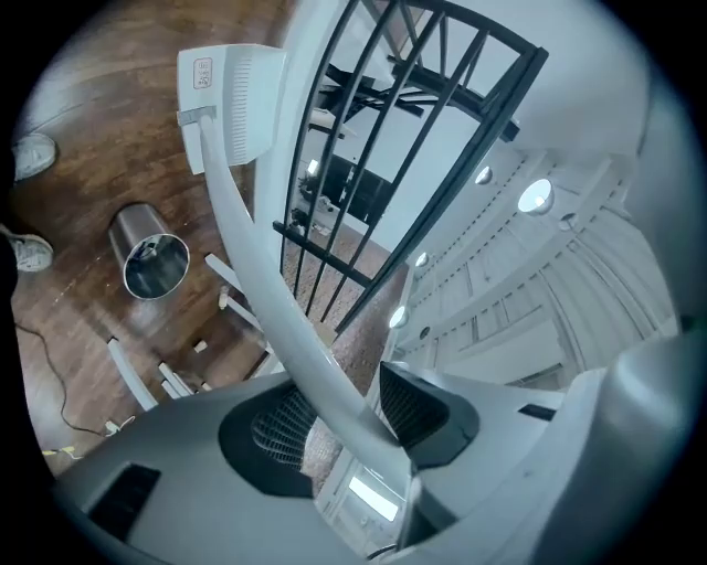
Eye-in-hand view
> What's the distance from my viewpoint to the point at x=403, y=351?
14.3 ft
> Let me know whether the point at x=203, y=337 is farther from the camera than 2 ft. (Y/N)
Y
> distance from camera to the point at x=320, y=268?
3.9 ft
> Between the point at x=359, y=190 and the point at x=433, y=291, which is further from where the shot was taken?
the point at x=359, y=190
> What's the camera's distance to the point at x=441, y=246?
18.5 ft
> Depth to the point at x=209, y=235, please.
2.5 ft
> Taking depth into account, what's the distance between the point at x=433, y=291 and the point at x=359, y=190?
14.4 ft
